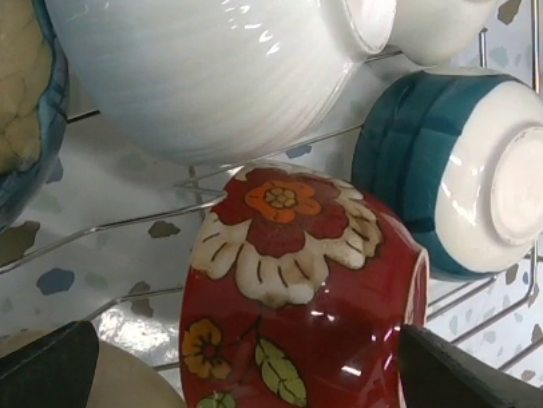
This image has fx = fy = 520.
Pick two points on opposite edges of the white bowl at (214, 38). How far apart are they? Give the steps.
Real span ≈ 9.0 cm
Edges: (63, 43), (385, 43)
Span in the image = 385 - 63 = 322 px
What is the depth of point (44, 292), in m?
0.229
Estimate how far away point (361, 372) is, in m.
0.160
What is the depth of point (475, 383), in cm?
9.7
